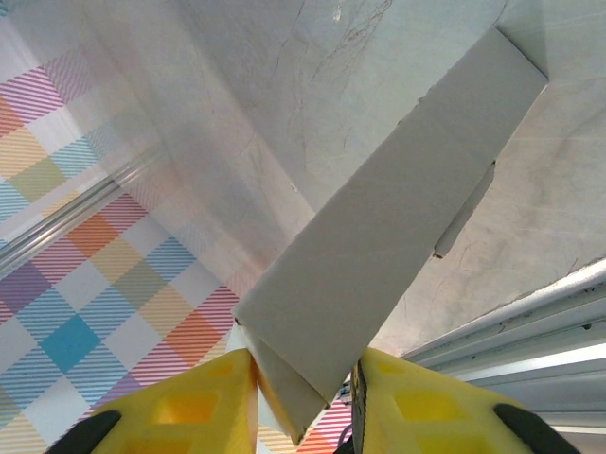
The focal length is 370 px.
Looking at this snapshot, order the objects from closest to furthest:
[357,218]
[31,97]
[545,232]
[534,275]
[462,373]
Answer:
[357,218]
[545,232]
[534,275]
[462,373]
[31,97]

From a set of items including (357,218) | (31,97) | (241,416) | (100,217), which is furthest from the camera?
(100,217)

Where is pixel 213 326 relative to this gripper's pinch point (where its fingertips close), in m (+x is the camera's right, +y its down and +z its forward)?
(-0.185, 0.178, 0.709)

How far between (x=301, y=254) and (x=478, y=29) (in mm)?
108

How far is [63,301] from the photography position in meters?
0.795

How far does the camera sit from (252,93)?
25.1 centimetres

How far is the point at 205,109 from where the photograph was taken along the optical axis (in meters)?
0.313

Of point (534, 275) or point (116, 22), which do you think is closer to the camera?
point (534, 275)

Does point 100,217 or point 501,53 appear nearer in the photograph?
point 501,53

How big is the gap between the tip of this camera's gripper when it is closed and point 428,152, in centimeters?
6.7

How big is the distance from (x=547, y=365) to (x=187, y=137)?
360 mm

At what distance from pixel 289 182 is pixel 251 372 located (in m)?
0.229

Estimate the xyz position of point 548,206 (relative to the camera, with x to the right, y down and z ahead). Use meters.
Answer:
(0.107, -0.009, 0.157)

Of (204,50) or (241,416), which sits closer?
(241,416)

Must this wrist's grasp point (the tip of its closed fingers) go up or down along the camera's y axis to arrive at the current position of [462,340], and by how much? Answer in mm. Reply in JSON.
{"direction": "down", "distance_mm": 54}

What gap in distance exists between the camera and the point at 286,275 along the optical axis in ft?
0.278

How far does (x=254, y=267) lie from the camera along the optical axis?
536 millimetres

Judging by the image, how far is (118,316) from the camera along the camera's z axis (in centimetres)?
79.2

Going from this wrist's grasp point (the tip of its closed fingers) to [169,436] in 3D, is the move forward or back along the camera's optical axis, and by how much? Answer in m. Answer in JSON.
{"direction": "back", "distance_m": 0.034}

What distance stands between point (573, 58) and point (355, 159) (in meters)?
0.120

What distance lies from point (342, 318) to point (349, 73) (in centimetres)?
13.9

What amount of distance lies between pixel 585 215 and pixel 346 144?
0.401 feet

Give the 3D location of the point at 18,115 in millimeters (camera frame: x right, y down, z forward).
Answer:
(-491, -197, 646)

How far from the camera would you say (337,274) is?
8.7 centimetres

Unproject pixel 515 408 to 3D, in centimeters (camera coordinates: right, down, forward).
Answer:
(3.7, 3.1, 6.3)

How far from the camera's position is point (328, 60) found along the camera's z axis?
0.614ft

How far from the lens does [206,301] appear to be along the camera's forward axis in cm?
82.6
